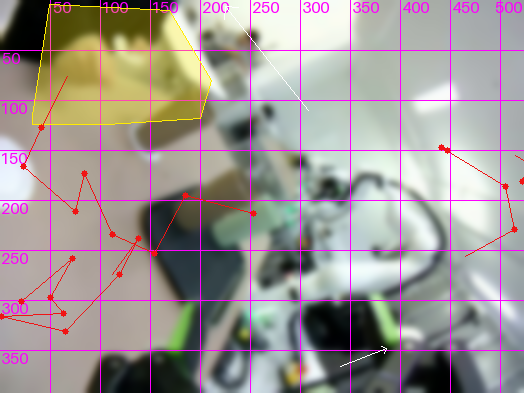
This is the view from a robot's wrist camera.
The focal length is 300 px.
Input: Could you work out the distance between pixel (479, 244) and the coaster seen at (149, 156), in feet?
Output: ~12.1 feet
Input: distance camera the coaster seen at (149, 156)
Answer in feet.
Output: ~2.0 feet
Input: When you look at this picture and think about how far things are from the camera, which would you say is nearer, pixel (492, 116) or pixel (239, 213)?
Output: pixel (239, 213)
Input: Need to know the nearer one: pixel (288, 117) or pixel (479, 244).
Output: pixel (479, 244)
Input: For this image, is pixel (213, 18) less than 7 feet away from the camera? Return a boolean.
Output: false
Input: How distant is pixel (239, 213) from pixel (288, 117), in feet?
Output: ~15.5 feet
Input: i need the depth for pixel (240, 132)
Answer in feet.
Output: ~15.7 feet
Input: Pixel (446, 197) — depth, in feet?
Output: ~11.0 feet
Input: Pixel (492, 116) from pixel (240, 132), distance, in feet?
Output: ~12.2 feet
